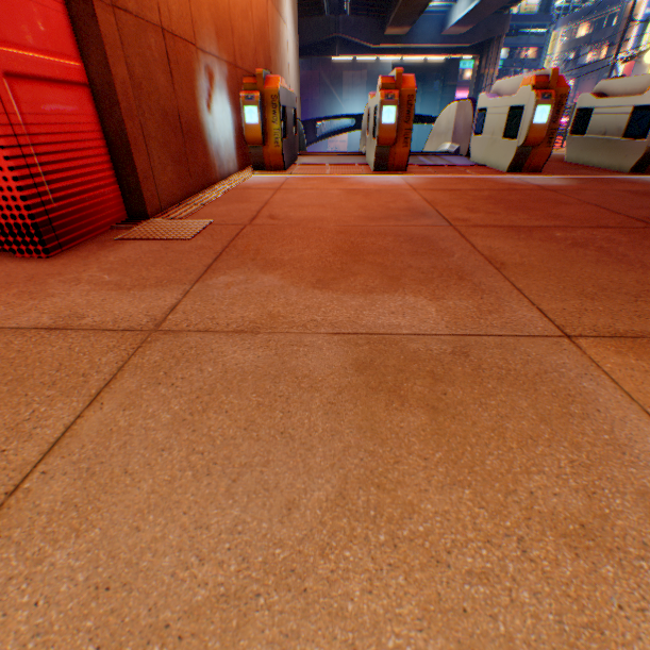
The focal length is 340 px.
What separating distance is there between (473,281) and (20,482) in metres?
1.75

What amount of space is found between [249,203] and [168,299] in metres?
1.97

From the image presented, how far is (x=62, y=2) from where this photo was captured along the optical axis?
6.47 feet

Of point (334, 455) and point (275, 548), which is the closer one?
point (275, 548)

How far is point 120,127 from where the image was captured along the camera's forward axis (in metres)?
2.33

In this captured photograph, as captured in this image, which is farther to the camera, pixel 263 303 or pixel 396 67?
pixel 396 67

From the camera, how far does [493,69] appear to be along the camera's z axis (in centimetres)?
3342

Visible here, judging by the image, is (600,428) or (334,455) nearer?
(334,455)

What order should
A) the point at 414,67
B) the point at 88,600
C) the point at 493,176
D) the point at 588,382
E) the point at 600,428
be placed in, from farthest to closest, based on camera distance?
the point at 414,67
the point at 493,176
the point at 588,382
the point at 600,428
the point at 88,600

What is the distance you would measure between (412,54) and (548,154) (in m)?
39.0

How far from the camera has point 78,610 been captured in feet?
1.84

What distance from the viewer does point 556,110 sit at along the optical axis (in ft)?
14.3

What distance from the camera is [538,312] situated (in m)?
1.39

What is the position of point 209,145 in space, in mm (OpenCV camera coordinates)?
(-1304, -2024, 3800)

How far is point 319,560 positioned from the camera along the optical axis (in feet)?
2.03

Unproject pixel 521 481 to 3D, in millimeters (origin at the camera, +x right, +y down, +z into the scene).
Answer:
(430, 341, 747)

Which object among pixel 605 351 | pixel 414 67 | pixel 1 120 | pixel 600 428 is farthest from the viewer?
pixel 414 67

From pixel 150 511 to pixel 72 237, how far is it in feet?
6.78

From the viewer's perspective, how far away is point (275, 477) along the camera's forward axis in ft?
2.50

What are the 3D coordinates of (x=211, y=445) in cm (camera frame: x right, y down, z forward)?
(-28, 29, 84)

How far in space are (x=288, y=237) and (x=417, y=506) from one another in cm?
189

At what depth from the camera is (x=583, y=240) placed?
7.18 feet

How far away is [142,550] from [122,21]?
10.2 feet
